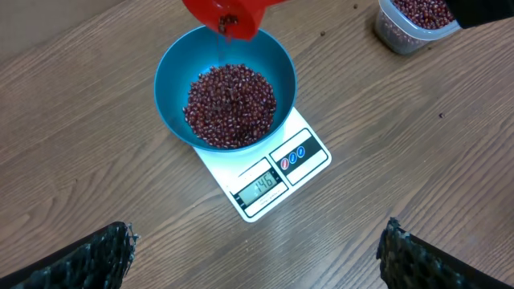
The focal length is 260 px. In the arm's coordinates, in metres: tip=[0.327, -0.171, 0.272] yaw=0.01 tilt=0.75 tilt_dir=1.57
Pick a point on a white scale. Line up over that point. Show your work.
White scale: pixel (259, 173)
Spot straight below the gripper: (254, 227)
Offset right in the image ≈ 0.007 m
Offset up in the image ≈ 0.071 m
Image right, in the arm's axes = (cos(yaw), sin(yaw)) = (cos(0.01), sin(0.01)) = (1.000, 0.010)
Image up, in the arm's axes = (-sin(yaw), cos(yaw)) = (-0.010, 1.000)
Move = offset right × image right + offset up × image up = 0.007 × (1.000, 0.010) + 0.071 × (-0.010, 1.000) = (0.006, 0.071) m
New position = tip + move = (0.327, -0.171) + (0.006, 0.071) = (0.333, -0.100) m
Length of the move = √(0.006² + 0.071²) = 0.071 m
Lined up before moving (within 0.02 m)? 0.071 ≥ 0.02, so no
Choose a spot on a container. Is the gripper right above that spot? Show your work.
Container: pixel (404, 36)
Spot straight below the gripper: (254, 227)
Offset right in the image ≈ 0.219 m
Offset up in the image ≈ 0.270 m
Image right, in the arm's axes = (cos(yaw), sin(yaw)) = (cos(0.01), sin(0.01)) = (1.000, 0.010)
Image up, in the arm's axes = (-sin(yaw), cos(yaw)) = (-0.010, 1.000)
Move = offset right × image right + offset up × image up = 0.219 × (1.000, 0.010) + 0.270 × (-0.010, 1.000) = (0.216, 0.272) m
New position = tip + move = (0.327, -0.171) + (0.216, 0.272) = (0.543, 0.101) m
Length of the move = √(0.216² + 0.272²) = 0.347 m
Lined up (within 0.02 m)? 0.347 ≥ 0.02, so no
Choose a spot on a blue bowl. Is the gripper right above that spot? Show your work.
Blue bowl: pixel (193, 54)
Spot straight below the gripper: (254, 227)
Offset right in the image ≈ -0.082 m
Offset up in the image ≈ 0.219 m
Image right, in the arm's axes = (cos(yaw), sin(yaw)) = (cos(0.01), sin(0.01)) = (1.000, 0.010)
Image up, in the arm's axes = (-sin(yaw), cos(yaw)) = (-0.010, 1.000)
Move = offset right × image right + offset up × image up = -0.082 × (1.000, 0.010) + 0.219 × (-0.010, 1.000) = (-0.084, 0.218) m
New position = tip + move = (0.327, -0.171) + (-0.084, 0.218) = (0.243, 0.047) m
Length of the move = √((-0.084)² + 0.218²) = 0.234 m
Lined up (within 0.02 m)? 0.234 ≥ 0.02, so no
